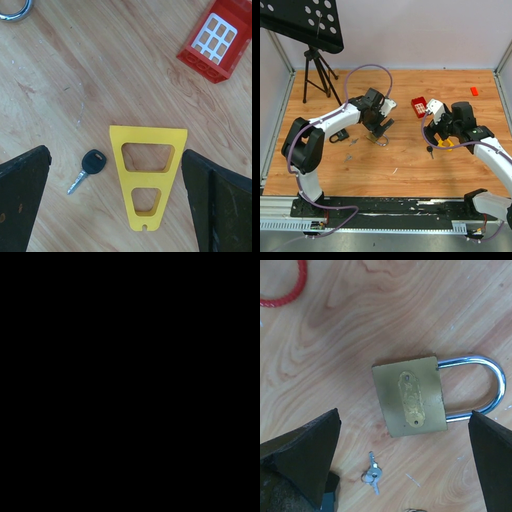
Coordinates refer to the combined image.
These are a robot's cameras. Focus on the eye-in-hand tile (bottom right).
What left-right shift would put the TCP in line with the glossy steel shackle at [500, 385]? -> Close to 7.6 centimetres to the right.
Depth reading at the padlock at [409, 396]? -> It's roughly 17.8 centimetres from the lens.
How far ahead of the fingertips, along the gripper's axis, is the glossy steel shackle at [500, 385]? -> Around 3.5 centimetres to go.
